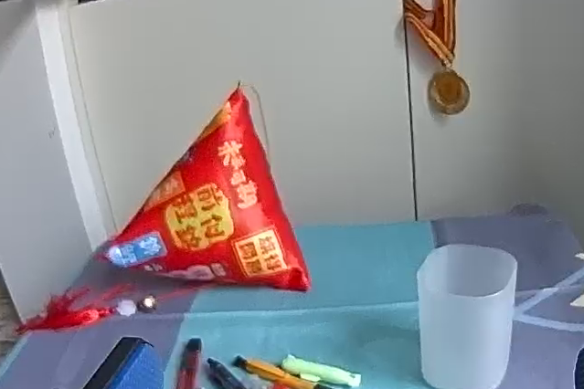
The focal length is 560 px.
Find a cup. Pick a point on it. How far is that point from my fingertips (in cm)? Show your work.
Where the fingertips would meet: pixel (375, 340), depth ≈ 12.9 cm
Cup: pixel (465, 320), depth ≈ 37.1 cm
Ahead = object depth - fingertip depth = 37.1 - 12.9 = 24.2 cm
Right of the fingertips ≈ 6.3 cm
Down from the fingertips ≈ 5.5 cm
Distance = √(ahead² + right² + down²) = √(24.2² + 6.3² + 5.5²) = 25.6 cm
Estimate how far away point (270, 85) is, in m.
0.810
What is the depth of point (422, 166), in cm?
85.9
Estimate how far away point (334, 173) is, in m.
0.864
